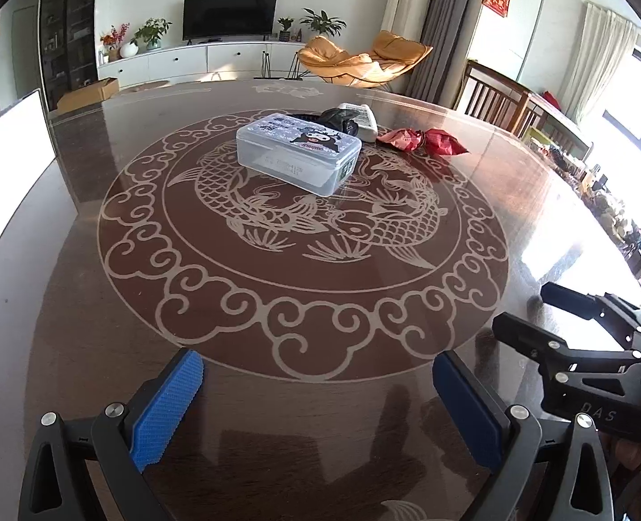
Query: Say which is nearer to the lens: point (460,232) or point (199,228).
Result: point (199,228)
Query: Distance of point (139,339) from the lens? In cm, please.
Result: 11.2 centimetres
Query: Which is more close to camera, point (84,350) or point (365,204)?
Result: point (84,350)
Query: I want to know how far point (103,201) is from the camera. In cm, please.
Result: 17.0 centimetres
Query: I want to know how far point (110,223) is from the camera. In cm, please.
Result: 15.6 centimetres
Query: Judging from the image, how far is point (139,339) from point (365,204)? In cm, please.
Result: 17.9 centimetres
